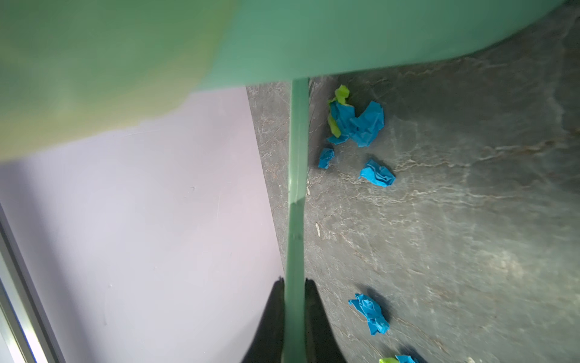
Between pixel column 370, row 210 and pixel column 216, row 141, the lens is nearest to pixel column 370, row 210.
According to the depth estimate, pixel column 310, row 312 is 7.1cm from the camera.
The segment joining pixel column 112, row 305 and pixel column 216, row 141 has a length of 33.2cm.
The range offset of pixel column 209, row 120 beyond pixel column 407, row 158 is 27.7cm.
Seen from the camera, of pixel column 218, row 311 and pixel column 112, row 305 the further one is pixel column 218, row 311.
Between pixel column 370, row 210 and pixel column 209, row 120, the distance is 36.0cm.
